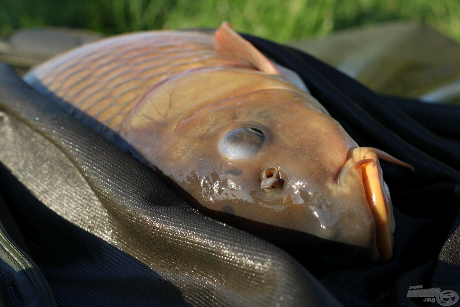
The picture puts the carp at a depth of 0.341 m.
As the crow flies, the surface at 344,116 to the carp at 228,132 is 0.095 m.
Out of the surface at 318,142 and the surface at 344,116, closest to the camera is the surface at 318,142.
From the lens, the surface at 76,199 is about 0.359 m away.
